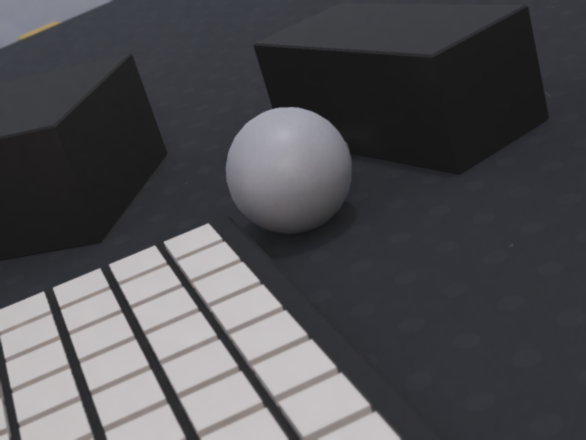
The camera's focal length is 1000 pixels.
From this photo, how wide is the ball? 0.04 meters
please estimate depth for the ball 0.32 meters
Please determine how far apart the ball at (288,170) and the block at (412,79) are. 0.06 meters
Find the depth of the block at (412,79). 0.35 meters
